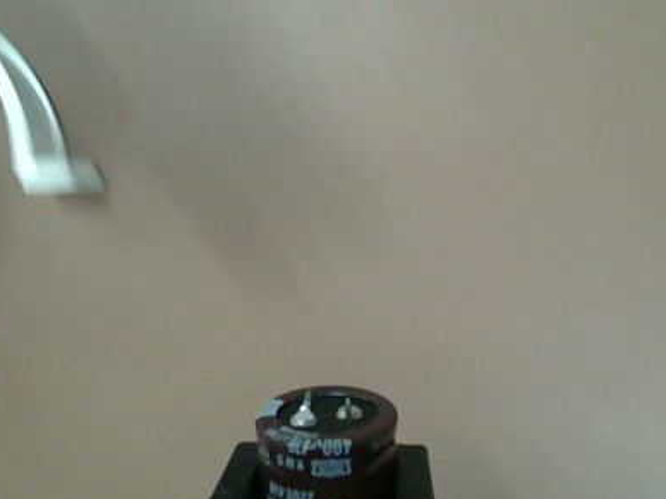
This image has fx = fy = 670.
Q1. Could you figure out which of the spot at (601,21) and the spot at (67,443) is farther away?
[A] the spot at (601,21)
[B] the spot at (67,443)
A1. B

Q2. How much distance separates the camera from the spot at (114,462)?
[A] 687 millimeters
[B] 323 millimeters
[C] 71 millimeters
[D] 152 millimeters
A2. B

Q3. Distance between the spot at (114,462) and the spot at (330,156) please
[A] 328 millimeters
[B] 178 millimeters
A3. B

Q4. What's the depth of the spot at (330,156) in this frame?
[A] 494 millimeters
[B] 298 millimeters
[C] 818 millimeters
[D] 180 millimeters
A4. B

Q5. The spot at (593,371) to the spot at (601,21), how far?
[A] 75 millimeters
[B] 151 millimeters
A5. B

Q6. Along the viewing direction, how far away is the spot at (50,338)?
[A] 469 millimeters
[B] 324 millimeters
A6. B

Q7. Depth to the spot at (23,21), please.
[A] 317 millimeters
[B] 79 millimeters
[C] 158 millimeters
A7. A

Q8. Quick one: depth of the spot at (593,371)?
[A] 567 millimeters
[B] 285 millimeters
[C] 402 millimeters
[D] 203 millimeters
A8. B

